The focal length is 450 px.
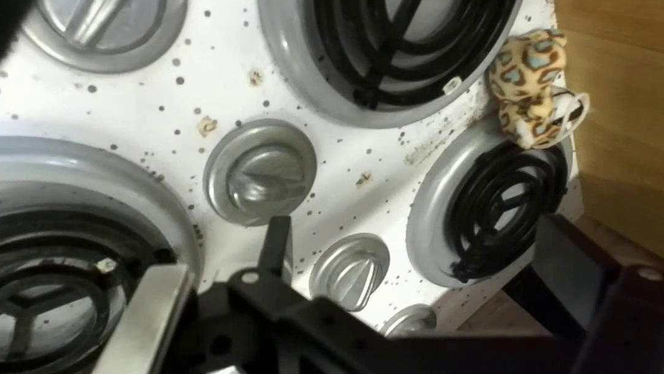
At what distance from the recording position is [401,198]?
25.6 cm

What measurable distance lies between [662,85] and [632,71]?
0.015 m

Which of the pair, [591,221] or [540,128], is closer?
[540,128]

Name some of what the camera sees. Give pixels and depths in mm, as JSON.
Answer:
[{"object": "stove", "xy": [339, 160], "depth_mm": 221}, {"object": "small leopard-print toy", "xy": [530, 86], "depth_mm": 213}]

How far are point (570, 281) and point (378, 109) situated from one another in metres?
0.107

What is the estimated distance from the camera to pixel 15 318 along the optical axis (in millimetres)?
173

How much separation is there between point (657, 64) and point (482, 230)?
0.422 feet

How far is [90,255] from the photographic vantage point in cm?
17.1

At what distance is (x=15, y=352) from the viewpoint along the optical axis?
0.180m

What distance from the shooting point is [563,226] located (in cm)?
14.3

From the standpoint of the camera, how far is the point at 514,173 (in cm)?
27.4

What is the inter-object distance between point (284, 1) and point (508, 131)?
138 mm

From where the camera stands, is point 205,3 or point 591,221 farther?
point 591,221

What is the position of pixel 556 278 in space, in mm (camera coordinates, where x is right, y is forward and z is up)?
(71, 142, -29)

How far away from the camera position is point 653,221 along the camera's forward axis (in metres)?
0.303

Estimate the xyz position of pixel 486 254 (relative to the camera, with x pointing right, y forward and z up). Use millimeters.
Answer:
(104, 303, -45)

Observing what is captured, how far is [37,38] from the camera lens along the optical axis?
0.137 m

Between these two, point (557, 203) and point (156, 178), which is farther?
point (557, 203)
